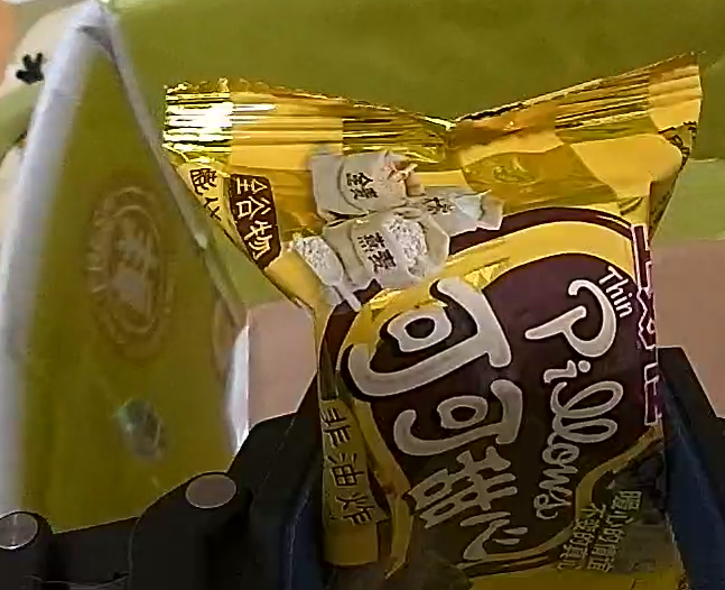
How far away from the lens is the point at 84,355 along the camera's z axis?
0.14 metres

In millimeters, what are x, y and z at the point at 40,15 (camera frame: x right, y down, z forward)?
(-324, -250, 579)

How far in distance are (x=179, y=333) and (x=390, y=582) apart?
108 mm

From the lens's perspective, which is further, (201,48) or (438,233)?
(201,48)

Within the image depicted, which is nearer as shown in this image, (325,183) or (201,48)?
(325,183)

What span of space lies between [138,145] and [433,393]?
10.9cm

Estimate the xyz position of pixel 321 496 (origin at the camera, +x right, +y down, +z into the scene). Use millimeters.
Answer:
(-7, 29, 96)

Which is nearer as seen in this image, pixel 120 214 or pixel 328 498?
pixel 328 498

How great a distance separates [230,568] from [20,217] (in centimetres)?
8.4

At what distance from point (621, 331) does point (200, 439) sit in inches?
5.56

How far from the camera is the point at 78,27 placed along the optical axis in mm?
139

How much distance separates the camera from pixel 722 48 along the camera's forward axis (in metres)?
0.16

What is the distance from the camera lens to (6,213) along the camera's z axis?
51.5 centimetres

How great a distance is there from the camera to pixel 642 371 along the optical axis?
0.303 ft

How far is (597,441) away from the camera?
0.09 meters

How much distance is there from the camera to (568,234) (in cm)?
9.2

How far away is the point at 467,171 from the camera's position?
97 mm

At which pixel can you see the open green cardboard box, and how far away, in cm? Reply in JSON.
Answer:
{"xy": [511, 8], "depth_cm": 15.0}
